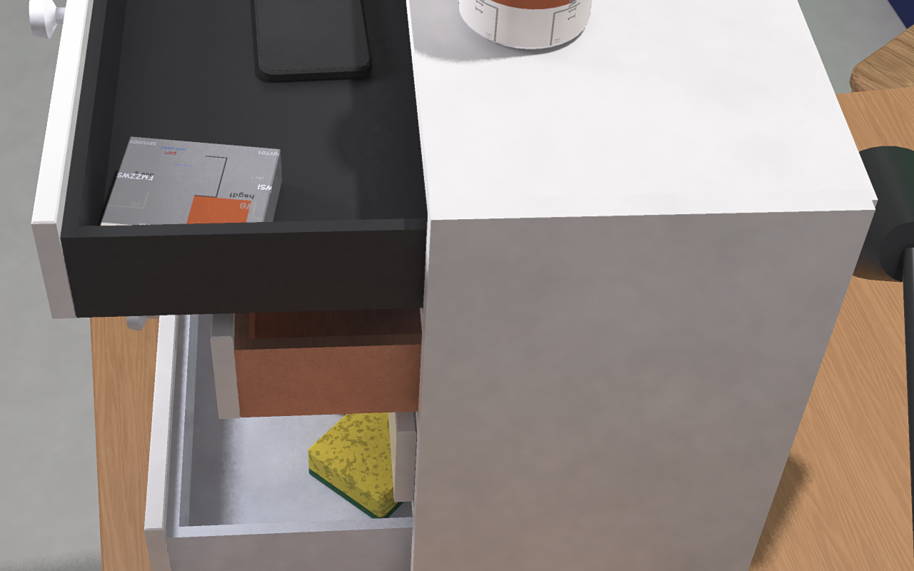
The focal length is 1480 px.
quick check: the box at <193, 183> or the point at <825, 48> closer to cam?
box at <193, 183>

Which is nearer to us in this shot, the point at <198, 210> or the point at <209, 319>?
point at <198, 210>

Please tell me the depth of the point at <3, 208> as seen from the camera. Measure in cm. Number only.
268.6

